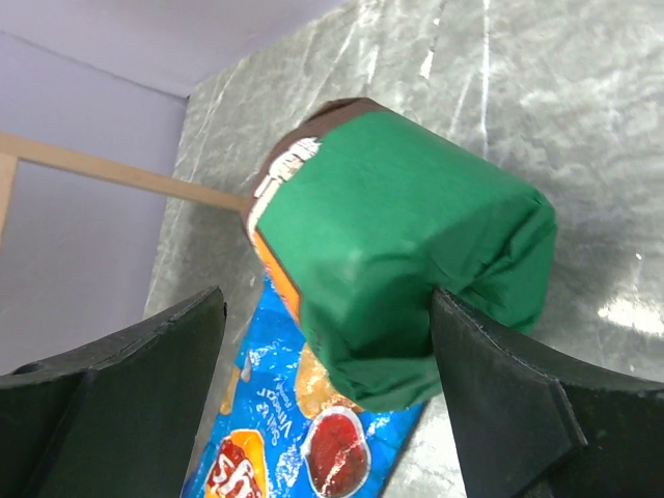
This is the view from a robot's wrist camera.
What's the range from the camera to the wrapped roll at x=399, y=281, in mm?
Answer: 140
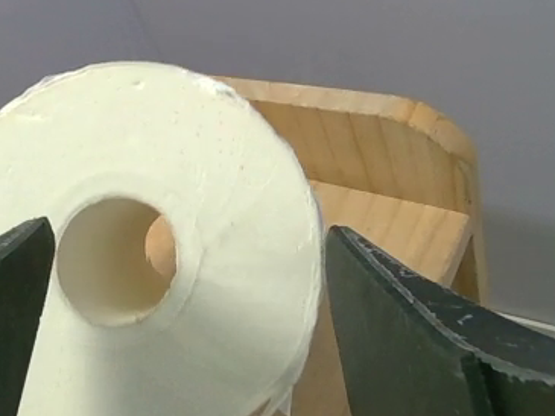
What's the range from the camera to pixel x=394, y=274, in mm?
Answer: 111
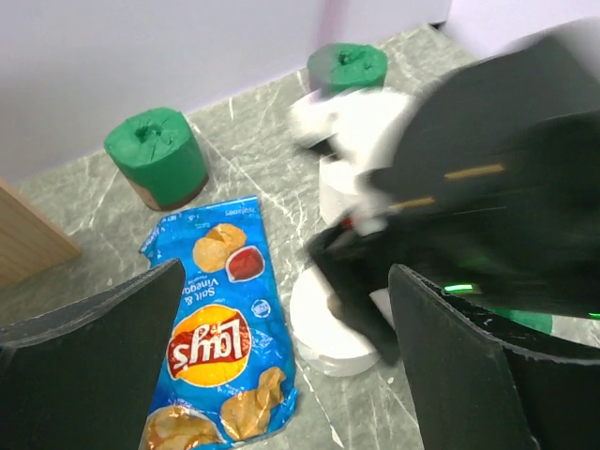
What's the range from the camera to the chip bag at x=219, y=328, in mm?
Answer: 446
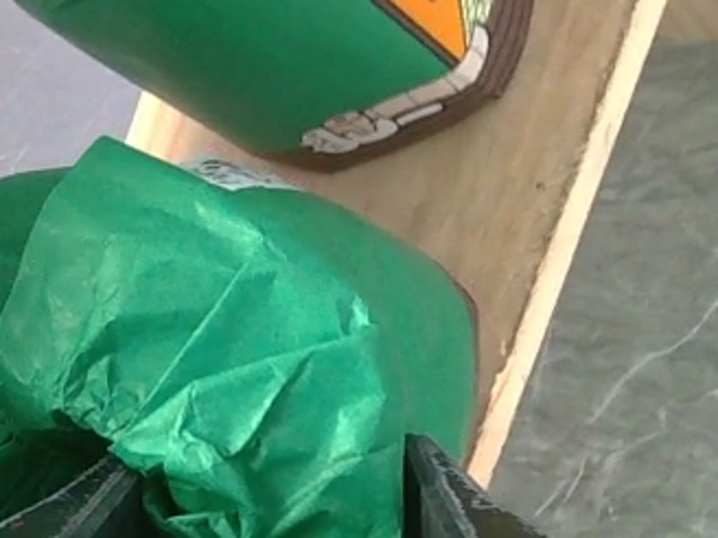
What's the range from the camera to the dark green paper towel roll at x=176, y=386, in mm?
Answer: 119
